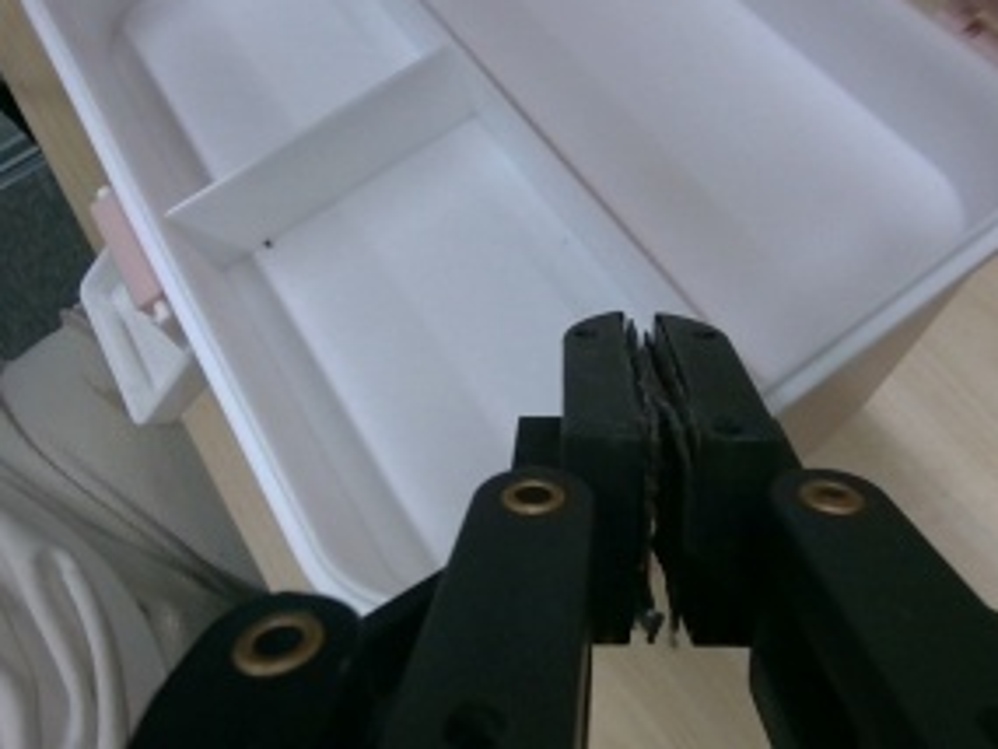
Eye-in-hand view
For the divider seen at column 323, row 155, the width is 1.9 centimetres.
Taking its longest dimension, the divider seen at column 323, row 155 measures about 6.9 centimetres.
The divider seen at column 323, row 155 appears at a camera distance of 17.8 centimetres.
